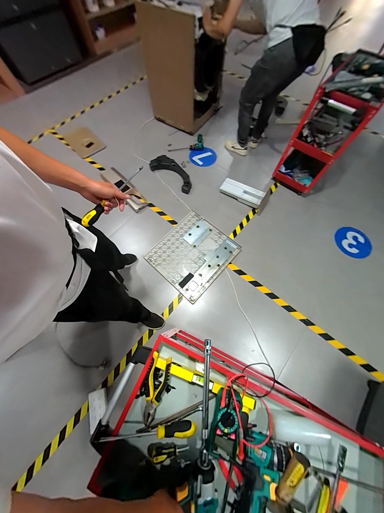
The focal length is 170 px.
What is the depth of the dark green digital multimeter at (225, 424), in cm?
42.4
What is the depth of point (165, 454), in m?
0.43
